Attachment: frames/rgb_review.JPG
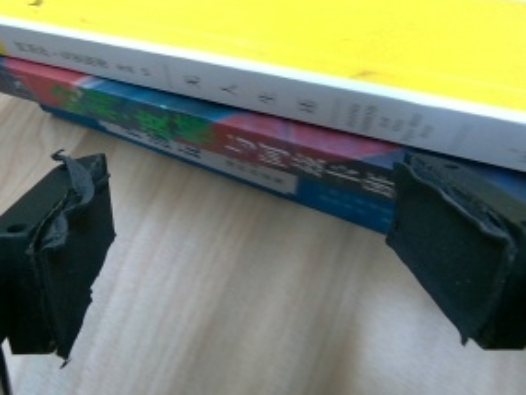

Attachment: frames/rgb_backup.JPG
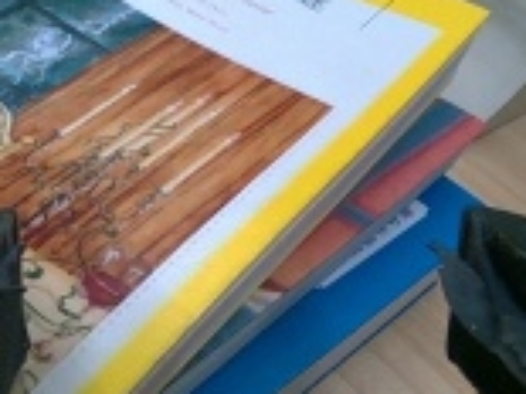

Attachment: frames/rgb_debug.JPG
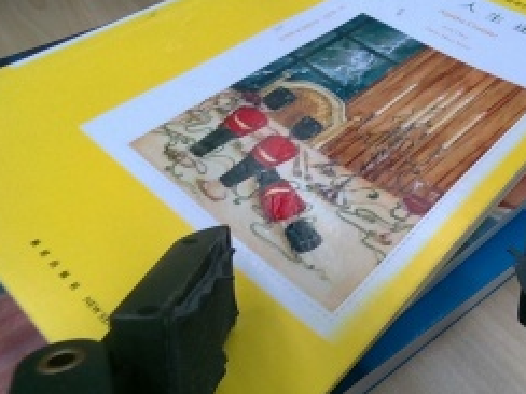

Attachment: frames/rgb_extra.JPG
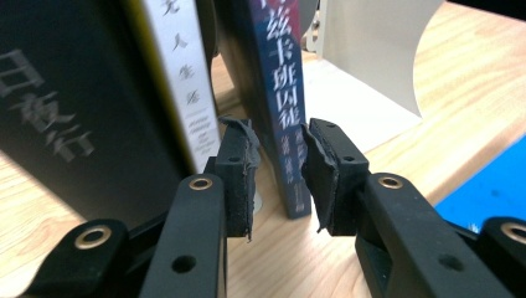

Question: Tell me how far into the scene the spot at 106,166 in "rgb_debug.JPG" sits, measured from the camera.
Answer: 5.4 inches

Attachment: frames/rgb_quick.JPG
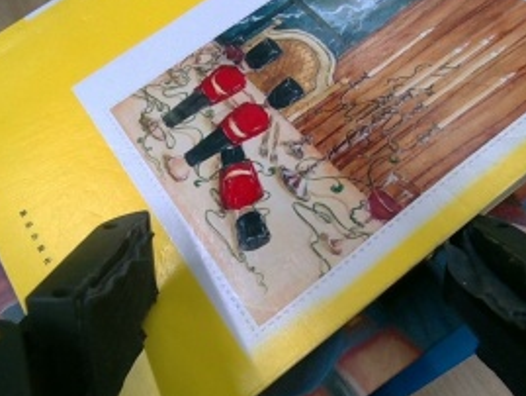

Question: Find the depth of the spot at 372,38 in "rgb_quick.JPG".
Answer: 4.9 inches

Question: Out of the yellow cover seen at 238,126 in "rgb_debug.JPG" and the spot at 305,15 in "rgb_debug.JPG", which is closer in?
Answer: the yellow cover seen at 238,126 in "rgb_debug.JPG"

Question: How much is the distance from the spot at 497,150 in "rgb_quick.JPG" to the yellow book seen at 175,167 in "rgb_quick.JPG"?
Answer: 3.3 inches

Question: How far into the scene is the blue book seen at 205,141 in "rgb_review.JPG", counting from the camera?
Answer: 4.7 inches

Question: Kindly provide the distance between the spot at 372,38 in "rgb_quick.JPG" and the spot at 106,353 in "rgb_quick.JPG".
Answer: 4.3 inches

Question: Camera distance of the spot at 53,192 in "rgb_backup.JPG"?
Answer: 5.2 inches

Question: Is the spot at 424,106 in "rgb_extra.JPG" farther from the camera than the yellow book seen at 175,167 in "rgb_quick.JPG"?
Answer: yes

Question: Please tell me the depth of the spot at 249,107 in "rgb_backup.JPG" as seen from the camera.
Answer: 6.2 inches

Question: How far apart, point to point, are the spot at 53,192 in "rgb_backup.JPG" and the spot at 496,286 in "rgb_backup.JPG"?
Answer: 3.1 inches

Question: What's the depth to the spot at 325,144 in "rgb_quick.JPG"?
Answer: 4.4 inches

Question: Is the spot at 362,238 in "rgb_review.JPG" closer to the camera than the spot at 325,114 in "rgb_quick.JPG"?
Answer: no

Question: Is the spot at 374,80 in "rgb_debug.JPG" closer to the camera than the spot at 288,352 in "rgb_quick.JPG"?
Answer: no

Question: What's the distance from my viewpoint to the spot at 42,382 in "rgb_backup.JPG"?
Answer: 3.9 inches

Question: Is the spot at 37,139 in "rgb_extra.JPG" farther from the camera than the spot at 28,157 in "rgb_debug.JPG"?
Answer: no

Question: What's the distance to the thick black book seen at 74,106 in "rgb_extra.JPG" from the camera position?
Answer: 2.7 inches

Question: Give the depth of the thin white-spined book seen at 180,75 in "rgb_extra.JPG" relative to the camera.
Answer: 3.5 inches

